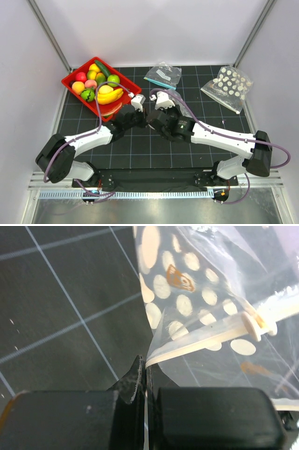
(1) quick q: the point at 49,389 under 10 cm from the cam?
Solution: No
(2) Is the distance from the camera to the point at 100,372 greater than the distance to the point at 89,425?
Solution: Yes
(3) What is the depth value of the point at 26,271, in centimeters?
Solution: It's roughly 22.1 cm from the lens.
